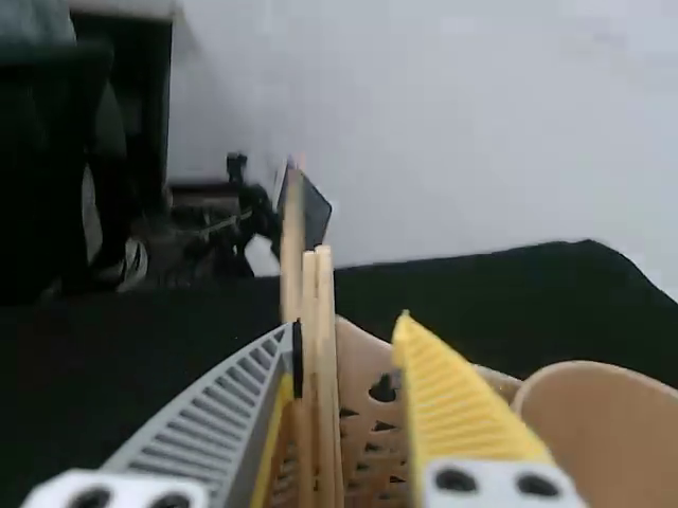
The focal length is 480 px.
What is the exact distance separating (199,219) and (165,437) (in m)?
1.576

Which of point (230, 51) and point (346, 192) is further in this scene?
point (230, 51)

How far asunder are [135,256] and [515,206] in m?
1.062

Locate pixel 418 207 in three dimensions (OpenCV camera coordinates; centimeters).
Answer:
(17.2, -7.6, 90.0)

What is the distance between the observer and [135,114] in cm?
143.6

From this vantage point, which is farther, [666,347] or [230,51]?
[230,51]

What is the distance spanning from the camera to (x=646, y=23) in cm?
54.0

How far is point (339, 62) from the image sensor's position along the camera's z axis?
1079 millimetres

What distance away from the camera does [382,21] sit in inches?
36.76

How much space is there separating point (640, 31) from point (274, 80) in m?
0.985

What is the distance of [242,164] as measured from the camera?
5.341ft

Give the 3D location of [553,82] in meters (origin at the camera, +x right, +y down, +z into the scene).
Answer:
(0.302, -0.222, 0.646)

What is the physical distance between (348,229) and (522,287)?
0.647 metres

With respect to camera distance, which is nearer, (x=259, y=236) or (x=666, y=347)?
(x=666, y=347)

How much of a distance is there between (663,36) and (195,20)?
1.223 meters

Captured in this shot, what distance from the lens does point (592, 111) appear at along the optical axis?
60.5 cm

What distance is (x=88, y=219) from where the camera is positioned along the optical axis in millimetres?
709

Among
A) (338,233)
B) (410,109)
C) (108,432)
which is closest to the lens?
(108,432)

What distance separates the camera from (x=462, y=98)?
78.3cm

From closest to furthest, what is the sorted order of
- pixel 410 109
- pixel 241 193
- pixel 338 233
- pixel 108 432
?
pixel 108 432 → pixel 410 109 → pixel 338 233 → pixel 241 193

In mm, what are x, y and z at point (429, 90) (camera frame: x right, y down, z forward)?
(179, -277, 847)

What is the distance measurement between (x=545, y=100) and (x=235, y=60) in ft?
3.458

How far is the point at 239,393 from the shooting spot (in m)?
0.098
